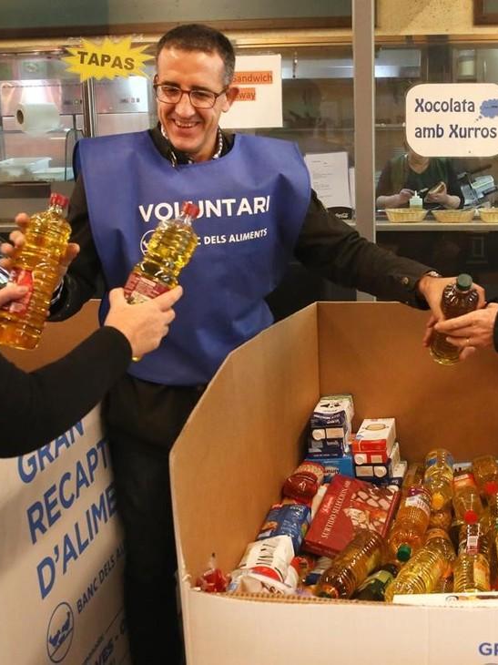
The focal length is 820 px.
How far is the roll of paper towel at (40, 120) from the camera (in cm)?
325.0
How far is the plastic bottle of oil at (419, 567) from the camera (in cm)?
174.8
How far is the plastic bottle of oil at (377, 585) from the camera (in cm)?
162.9
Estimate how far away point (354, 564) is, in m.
1.80
